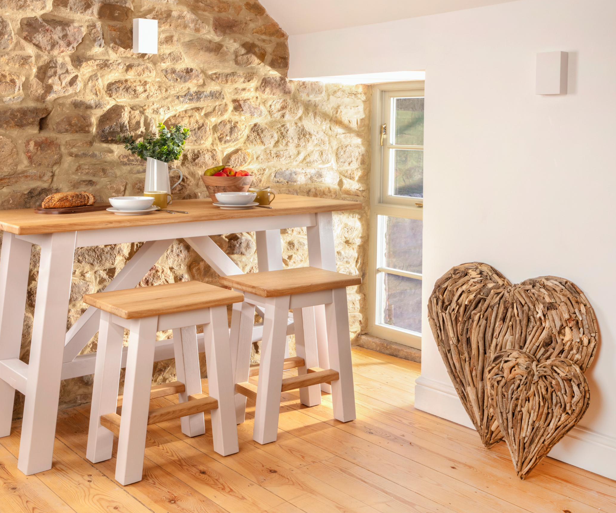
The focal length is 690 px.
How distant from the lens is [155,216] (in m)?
2.55

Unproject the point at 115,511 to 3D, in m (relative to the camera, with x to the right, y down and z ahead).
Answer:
(-0.60, 0.79, 2.13)

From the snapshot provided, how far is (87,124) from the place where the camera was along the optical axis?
2.90 meters

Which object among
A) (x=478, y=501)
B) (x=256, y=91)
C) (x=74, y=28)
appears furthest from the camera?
(x=256, y=91)

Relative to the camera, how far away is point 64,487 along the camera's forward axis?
7.48 ft

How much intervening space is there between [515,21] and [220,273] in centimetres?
160

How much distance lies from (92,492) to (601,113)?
210cm

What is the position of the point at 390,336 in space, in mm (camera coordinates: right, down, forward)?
(466, 448, 3891)

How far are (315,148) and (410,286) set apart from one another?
0.92 m

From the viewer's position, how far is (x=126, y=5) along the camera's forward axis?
296 centimetres

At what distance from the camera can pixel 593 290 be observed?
240 centimetres

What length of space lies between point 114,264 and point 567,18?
207 centimetres

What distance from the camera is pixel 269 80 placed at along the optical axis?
11.5 feet

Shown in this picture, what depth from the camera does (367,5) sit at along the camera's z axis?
299 centimetres

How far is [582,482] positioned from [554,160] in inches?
43.8

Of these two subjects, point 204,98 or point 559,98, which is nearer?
point 559,98

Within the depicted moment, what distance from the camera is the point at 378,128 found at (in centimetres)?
382

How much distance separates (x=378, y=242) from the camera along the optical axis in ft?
12.8

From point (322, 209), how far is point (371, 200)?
0.93 m

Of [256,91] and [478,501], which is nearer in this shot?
[478,501]

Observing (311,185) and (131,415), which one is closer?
(131,415)

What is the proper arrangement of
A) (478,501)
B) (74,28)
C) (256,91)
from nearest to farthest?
(478,501)
(74,28)
(256,91)

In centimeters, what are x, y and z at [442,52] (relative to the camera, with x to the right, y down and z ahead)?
(55, -83, 279)
